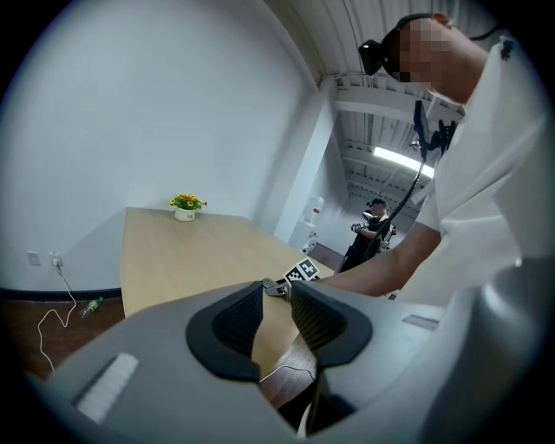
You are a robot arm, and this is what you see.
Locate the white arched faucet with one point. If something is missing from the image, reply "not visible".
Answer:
not visible
